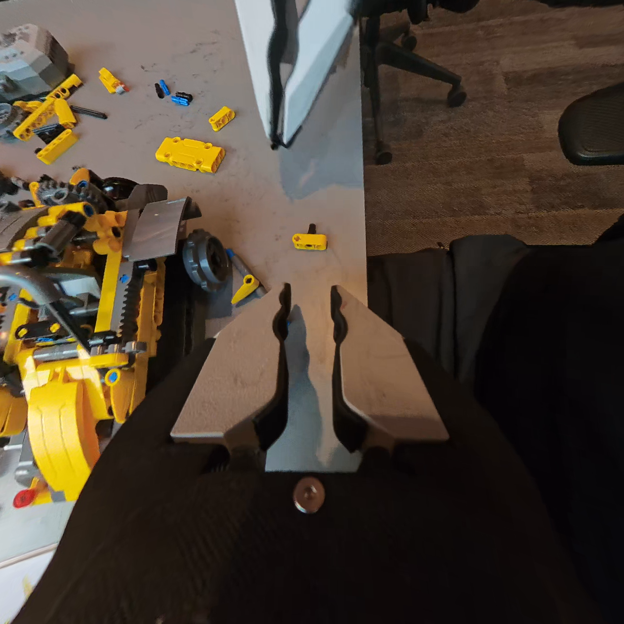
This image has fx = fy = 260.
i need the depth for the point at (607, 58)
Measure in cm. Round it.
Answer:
approximately 102 centimeters
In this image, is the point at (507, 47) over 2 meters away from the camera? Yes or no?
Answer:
no
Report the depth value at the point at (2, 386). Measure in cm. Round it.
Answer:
approximately 13 centimeters
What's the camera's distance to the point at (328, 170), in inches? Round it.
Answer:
approximately 8 inches
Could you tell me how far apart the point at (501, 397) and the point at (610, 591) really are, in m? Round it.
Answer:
approximately 0.10 meters
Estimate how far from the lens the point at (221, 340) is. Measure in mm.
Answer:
approximately 93 millimeters
